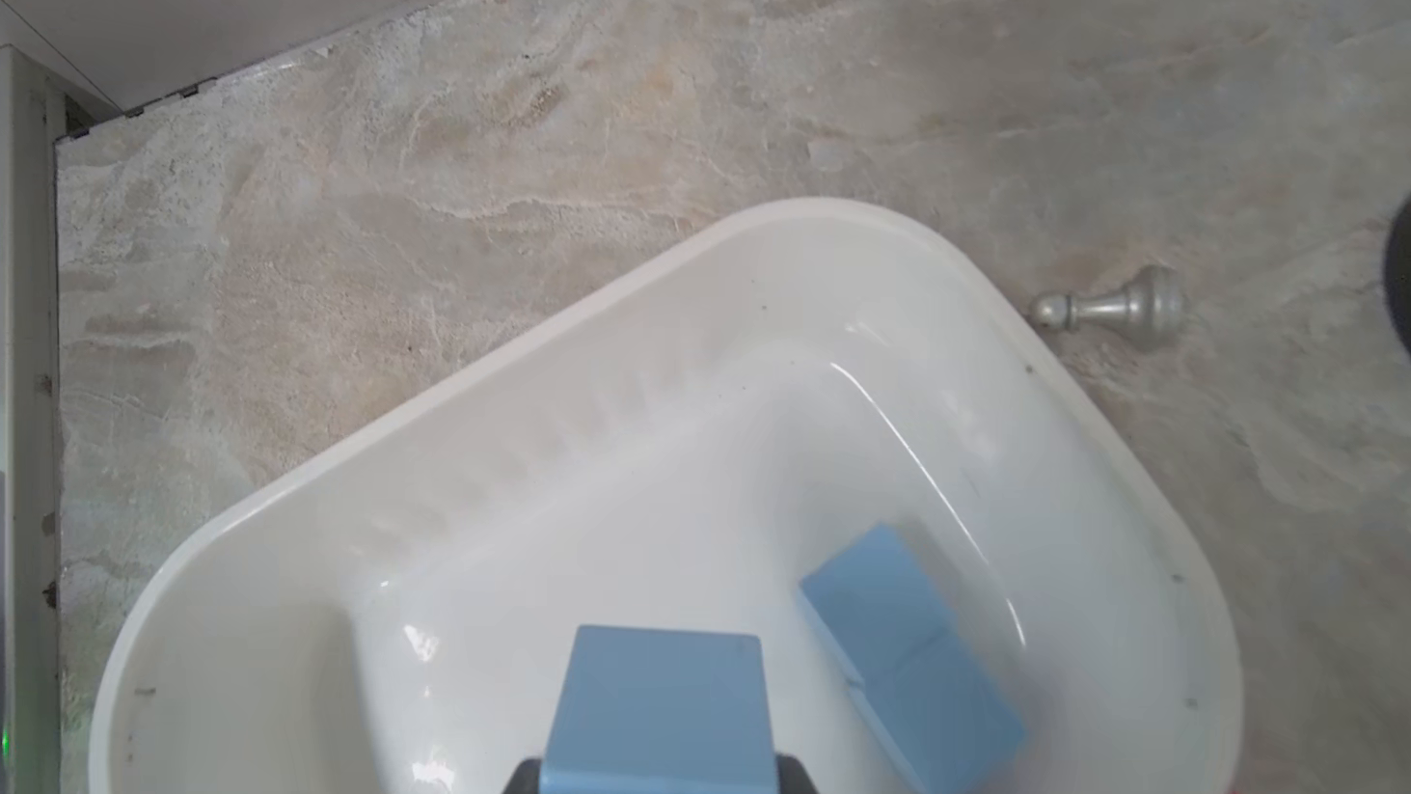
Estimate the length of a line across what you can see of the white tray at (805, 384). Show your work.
True size: about 25.1 cm
Edge pixels: (152, 580), (1214, 580)
Size in pixels = 1214 - 152 = 1062 px
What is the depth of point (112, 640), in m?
0.239
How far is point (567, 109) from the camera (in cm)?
28.9
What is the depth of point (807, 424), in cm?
23.0
